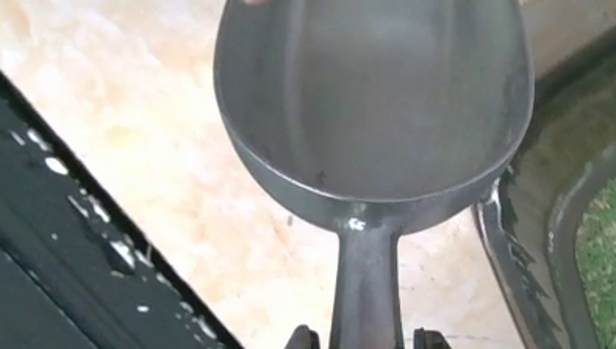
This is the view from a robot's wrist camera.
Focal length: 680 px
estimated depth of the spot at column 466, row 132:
0.157 meters
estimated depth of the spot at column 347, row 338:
0.121 meters
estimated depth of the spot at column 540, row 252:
0.270 meters
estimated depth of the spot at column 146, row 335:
0.418 meters
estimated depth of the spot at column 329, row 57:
0.170 meters
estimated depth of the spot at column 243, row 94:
0.162 meters
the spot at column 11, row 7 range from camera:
0.379 meters
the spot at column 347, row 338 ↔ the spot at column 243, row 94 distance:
0.066 meters
